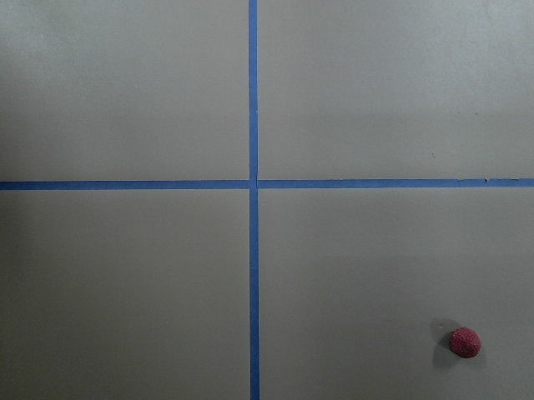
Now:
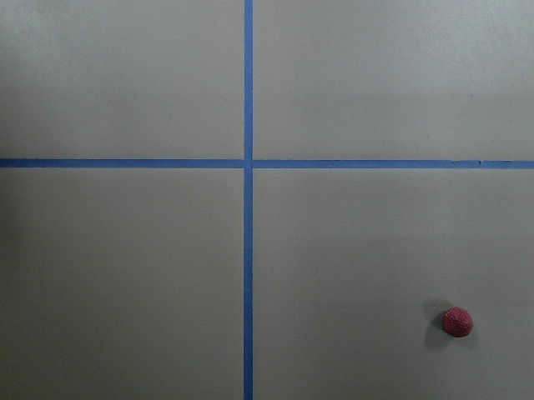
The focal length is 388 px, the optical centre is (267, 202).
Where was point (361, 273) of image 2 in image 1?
[368, 293]
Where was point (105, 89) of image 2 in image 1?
[111, 111]
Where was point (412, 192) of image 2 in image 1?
[418, 211]
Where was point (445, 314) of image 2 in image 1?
[452, 335]
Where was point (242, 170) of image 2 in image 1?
[247, 190]
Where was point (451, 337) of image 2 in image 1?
[459, 357]
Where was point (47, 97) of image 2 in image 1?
[53, 119]
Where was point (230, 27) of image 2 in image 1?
[235, 48]
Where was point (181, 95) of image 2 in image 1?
[186, 116]
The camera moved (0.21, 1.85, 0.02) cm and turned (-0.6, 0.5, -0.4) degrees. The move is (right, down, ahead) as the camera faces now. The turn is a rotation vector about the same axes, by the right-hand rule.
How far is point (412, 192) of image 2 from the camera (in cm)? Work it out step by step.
In image 1: (418, 211)
Lens distortion: small
Without the rotation = (418, 211) rotated by (0.6, -0.5, 0.4) degrees = (414, 208)
Shift in y = 208 − 192 = 16 px
Pixels from centre = 208 − 202 = 6 px
Depth = (focal length × move down − pixels from centre × move ahead) / shift = (388 × 1.85 − 6 × 0.02) / 16 = (717.8 − 0.12) / 16 = 717.68 / 16 = 44.9 cm
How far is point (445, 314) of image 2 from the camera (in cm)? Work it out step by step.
In image 1: (452, 335)
Lens distortion: small
Without the rotation = (452, 335) rotated by (0.6, -0.5, 0.4) degrees = (446, 331)
Shift in y = 331 − 314 = 17 px
Pixels from centre = 331 − 202 = 129 px
Depth = (focal length × move down − pixels from centre × move ahead) / shift = (388 × 1.85 − 129 × 0.02) / 17 = (717.8 − 2.58) / 17 = 715.22 / 17 = 42.1 cm
